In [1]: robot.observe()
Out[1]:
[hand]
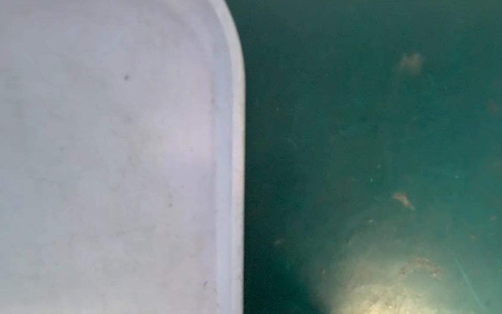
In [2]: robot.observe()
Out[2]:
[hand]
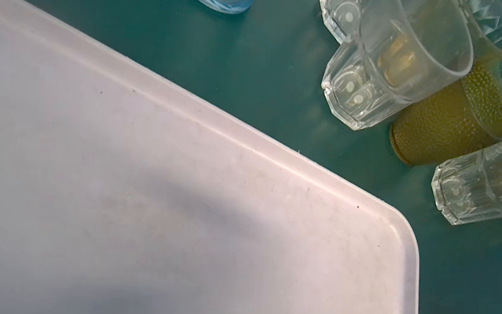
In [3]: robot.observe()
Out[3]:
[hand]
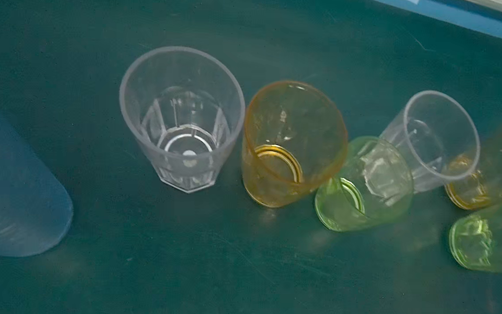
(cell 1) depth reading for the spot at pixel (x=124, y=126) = 9.2 centimetres
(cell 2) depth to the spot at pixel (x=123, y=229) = 16.1 centimetres
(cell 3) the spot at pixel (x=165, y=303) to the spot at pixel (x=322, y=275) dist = 14.7 centimetres
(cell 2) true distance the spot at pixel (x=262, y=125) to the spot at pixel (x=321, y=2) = 14.8 centimetres
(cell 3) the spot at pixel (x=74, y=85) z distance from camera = 31.6 centimetres
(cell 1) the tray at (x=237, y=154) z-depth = 8.0 centimetres
